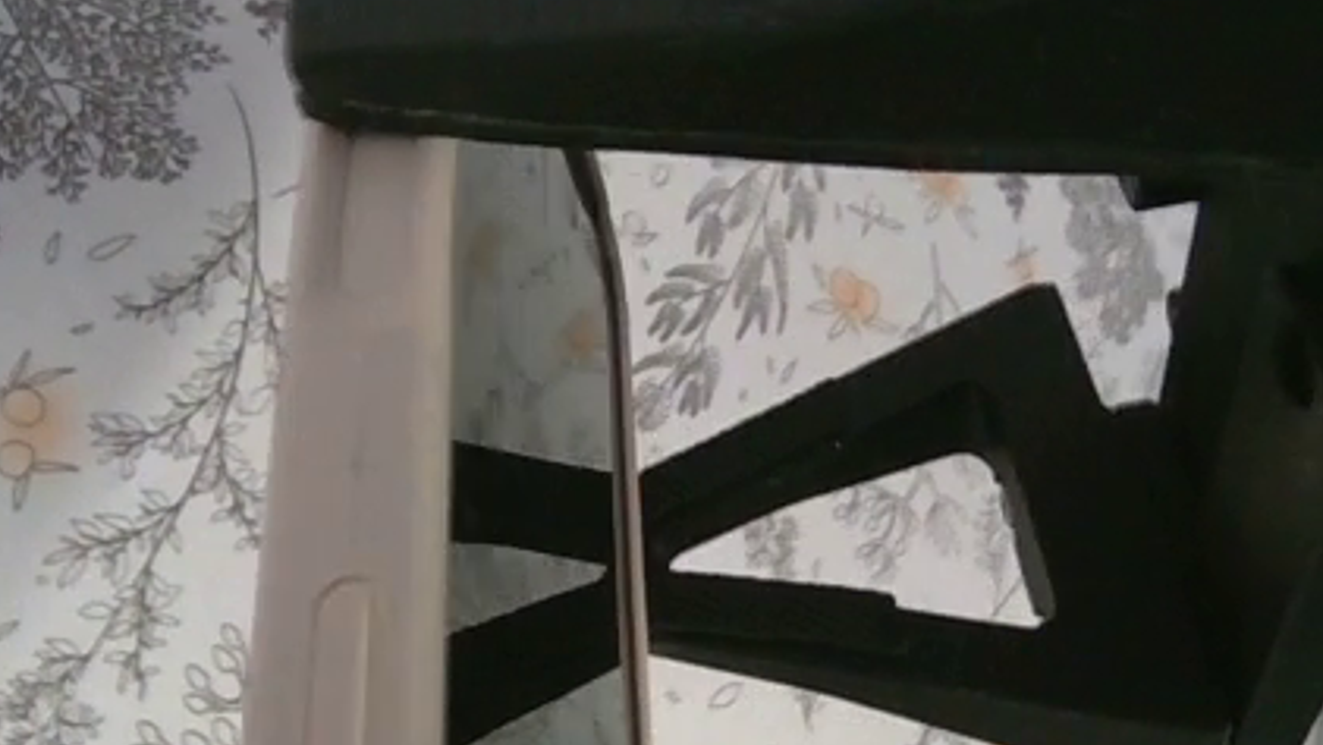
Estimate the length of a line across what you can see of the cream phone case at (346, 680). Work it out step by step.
Actual span ≈ 1.1 cm
Opposite edges: (254, 678), (442, 684)
Span in the image = √((442 − 254)² + (684 − 678)²) = 188 px
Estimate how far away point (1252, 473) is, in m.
0.13
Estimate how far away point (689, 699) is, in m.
0.30
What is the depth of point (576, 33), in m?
0.09
